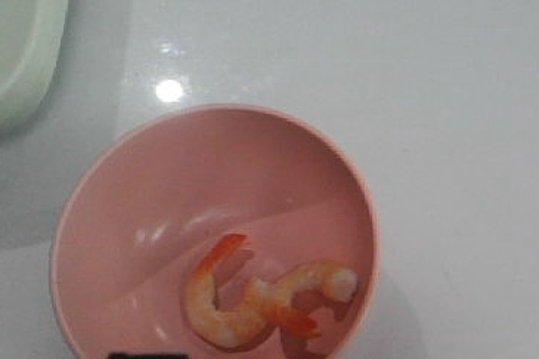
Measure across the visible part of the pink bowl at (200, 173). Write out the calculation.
Physical size ~ 13.4 cm
Edge pixels: (72, 196), (363, 311)
Apparent size = sqrt((363 - 72)**2 + (311 - 196)**2) = 313 px
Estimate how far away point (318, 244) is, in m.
0.348
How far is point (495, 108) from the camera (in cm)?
39.6
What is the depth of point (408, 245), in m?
0.367
